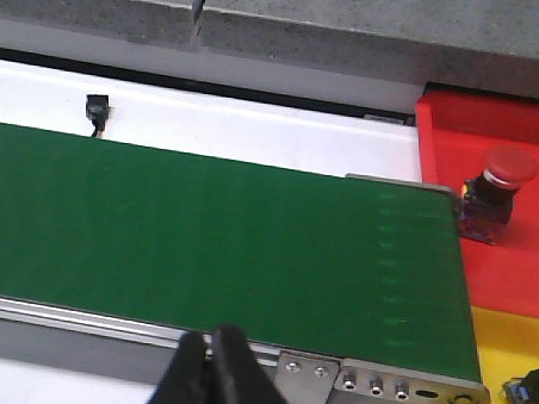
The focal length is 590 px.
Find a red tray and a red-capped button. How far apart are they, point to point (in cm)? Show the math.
Red tray: at (537, 275), depth: about 45.7 cm
Red-capped button: at (510, 163), depth: about 43.0 cm
Offset across the image: about 9.1 cm
Depth offset = 45.7 - 43.0 = 2.7 cm
Straight-line distance = sqrt(offset across the image^2 + depth offset^2) = sqrt(9.1^2 + 2.7^2) = 9.5 cm
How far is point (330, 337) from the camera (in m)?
0.331
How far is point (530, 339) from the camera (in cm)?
40.3
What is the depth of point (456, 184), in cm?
52.6
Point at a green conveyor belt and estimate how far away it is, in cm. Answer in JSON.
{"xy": [324, 265], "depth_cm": 36.7}
